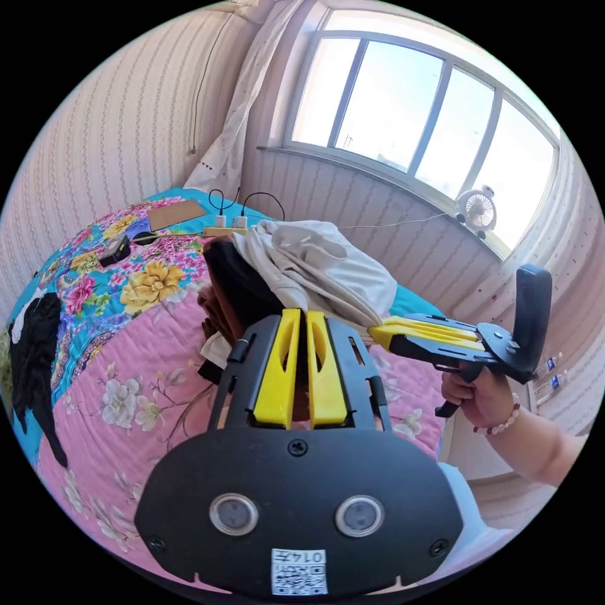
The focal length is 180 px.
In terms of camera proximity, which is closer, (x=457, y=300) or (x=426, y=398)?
(x=426, y=398)

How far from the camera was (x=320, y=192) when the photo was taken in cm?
109.8

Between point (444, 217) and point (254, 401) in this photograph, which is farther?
point (444, 217)

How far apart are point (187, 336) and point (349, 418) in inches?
16.81

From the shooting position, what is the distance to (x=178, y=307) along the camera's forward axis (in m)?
0.411

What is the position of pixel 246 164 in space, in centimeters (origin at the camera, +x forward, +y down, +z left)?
(117.9, -122.9, 49.7)

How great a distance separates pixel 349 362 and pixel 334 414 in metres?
0.028

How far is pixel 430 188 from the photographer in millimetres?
798

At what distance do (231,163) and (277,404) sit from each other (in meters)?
1.671

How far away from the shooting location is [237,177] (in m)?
1.197

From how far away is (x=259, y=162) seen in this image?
113.4cm

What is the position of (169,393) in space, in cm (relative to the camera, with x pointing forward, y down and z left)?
(27.9, 17.8, 28.1)

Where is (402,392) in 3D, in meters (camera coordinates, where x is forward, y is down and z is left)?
(0.395, 0.224, -0.260)

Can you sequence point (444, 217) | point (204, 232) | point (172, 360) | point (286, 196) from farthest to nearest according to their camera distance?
point (286, 196), point (444, 217), point (204, 232), point (172, 360)

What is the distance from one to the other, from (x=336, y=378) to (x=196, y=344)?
0.389 m

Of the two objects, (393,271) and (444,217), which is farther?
(393,271)

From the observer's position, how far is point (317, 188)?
1.088m

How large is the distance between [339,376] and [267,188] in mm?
1607

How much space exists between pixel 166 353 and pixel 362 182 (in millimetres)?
1277

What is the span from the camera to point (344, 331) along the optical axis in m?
0.101

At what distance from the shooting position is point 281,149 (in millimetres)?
1007

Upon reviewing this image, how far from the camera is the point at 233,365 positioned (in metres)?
0.078

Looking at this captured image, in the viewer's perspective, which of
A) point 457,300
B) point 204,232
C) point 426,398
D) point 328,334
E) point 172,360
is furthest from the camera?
point 457,300
